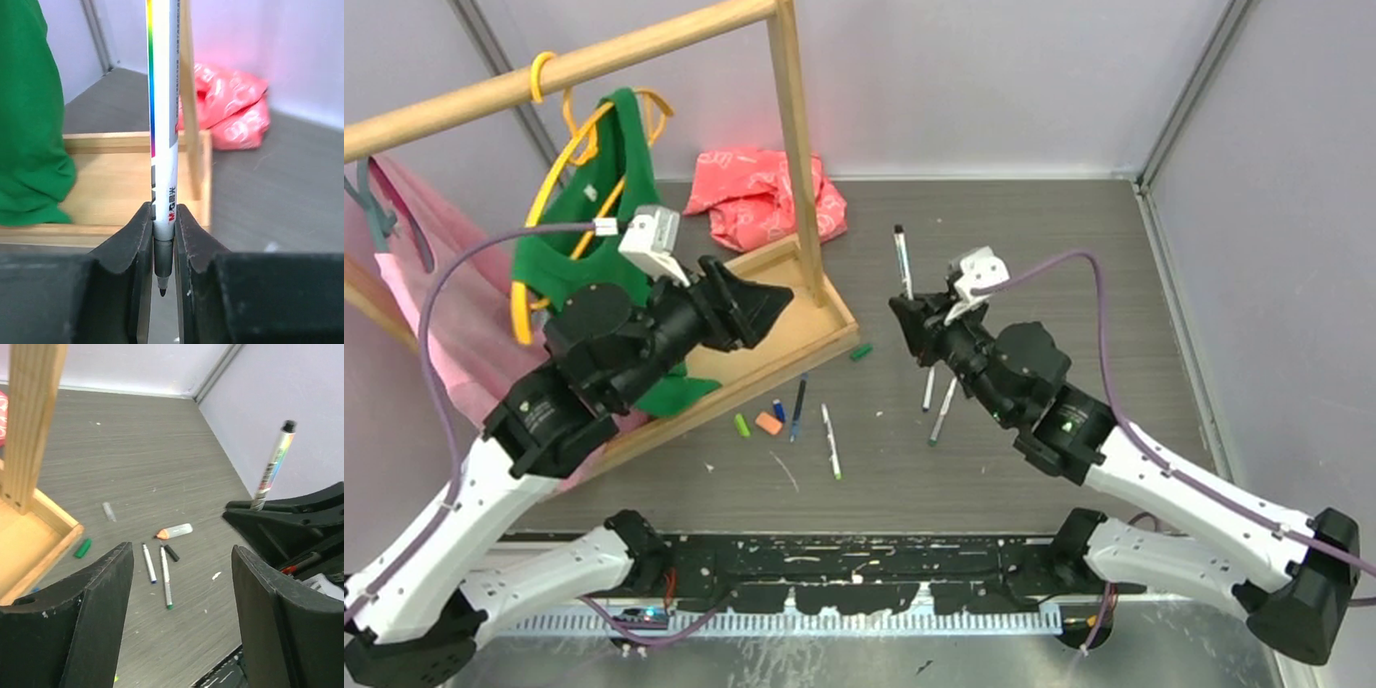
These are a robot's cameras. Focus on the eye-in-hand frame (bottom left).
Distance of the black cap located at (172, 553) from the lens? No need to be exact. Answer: 60 cm
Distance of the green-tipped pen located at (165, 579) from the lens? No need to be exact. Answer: 57 cm
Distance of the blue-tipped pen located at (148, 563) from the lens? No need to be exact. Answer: 56 cm
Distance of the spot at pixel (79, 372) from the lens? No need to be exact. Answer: 69 cm
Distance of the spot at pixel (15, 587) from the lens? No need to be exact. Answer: 39 cm
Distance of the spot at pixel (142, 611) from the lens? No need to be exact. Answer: 52 cm
